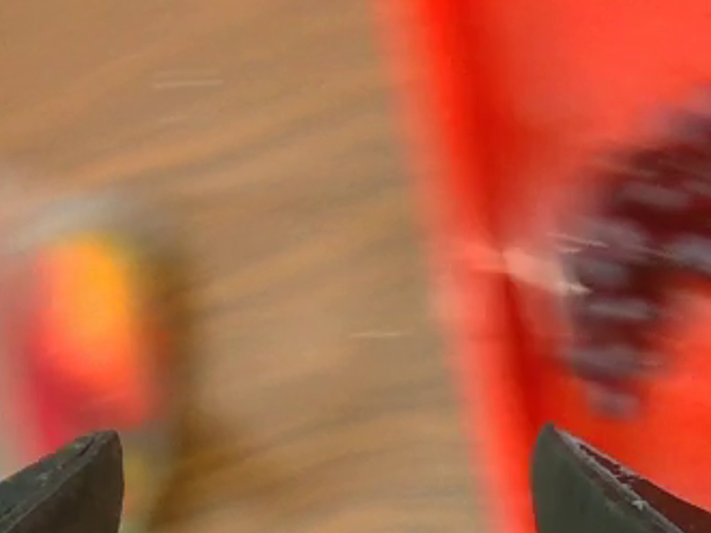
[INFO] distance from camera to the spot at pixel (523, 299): 389 millimetres
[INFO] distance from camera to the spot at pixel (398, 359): 420 millimetres
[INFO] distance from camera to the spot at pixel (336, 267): 436 millimetres
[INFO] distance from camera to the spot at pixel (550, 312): 387 millimetres
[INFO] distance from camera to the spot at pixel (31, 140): 518 millimetres
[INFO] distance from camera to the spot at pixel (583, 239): 343 millimetres
